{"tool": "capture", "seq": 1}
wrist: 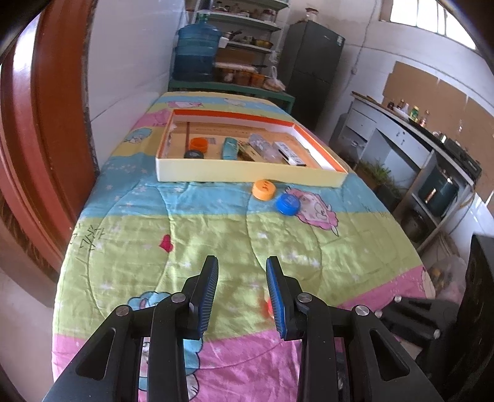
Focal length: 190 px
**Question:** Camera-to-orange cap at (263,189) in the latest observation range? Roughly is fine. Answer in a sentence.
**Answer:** The distance between the lens and the orange cap at (263,189) in the latest observation is 24 centimetres.

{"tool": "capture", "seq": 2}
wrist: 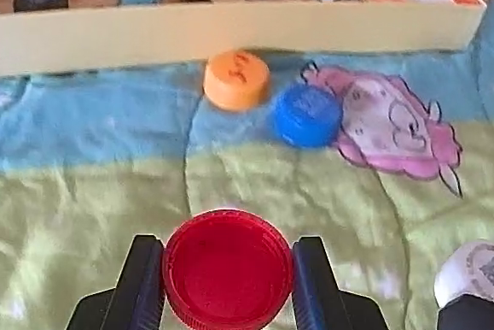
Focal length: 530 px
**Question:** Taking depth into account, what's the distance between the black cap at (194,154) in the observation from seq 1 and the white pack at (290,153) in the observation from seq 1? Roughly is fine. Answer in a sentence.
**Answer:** The 3D distance between the black cap at (194,154) in the observation from seq 1 and the white pack at (290,153) in the observation from seq 1 comes to 17 centimetres.

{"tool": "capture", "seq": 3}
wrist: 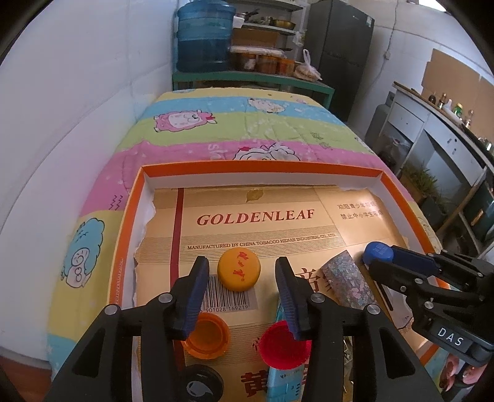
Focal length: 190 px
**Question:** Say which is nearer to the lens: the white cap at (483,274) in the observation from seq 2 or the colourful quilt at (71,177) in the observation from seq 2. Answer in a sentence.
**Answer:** Between the colourful quilt at (71,177) in the observation from seq 2 and the white cap at (483,274) in the observation from seq 2, the nearer to the camera turns out to be the white cap.

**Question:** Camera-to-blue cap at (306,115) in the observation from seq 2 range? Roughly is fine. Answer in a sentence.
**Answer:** Looking through the camera, the blue cap at (306,115) in the observation from seq 2 is about 22 centimetres away.

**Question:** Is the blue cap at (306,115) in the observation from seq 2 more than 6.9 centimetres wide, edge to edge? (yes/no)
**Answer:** no

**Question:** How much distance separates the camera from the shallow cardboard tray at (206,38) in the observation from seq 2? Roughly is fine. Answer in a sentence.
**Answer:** The range from the camera to the shallow cardboard tray at (206,38) in the observation from seq 2 is 25 centimetres.

